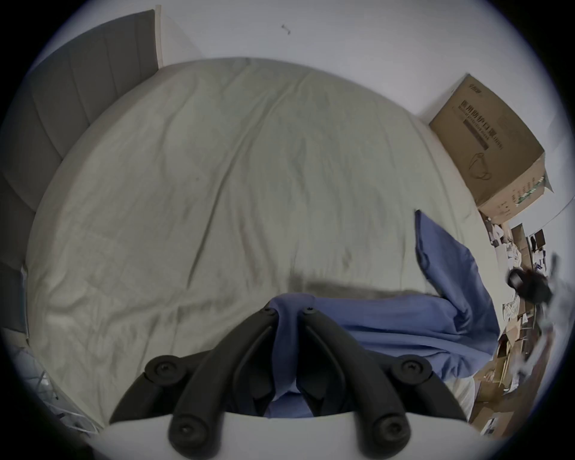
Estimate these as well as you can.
How far from the camera would you say the spot at (x=230, y=314) is? (in m) Format: JSON -> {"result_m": 0.140}
Based on this photo, what's the distance between the spot at (x=381, y=162) and the spot at (x=230, y=314)? (in m) Format: JSON -> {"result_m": 0.345}
So how far away from us is the spot at (x=279, y=271) in this picture? (in m) Format: JSON -> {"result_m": 0.166}
